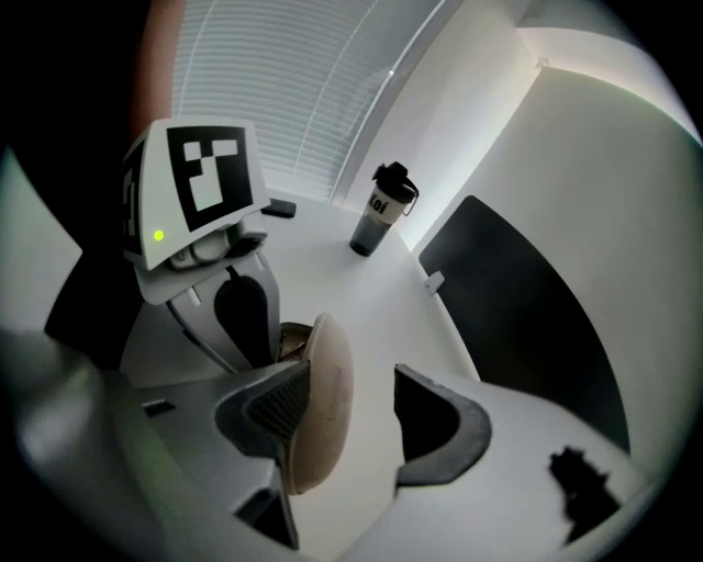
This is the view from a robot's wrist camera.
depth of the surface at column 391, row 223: 14 in
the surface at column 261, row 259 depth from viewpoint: 6 in
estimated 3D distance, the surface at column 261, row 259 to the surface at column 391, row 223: 11 in
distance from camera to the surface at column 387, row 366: 10 in
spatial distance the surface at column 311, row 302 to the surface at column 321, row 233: 8 in
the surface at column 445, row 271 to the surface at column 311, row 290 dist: 13 in
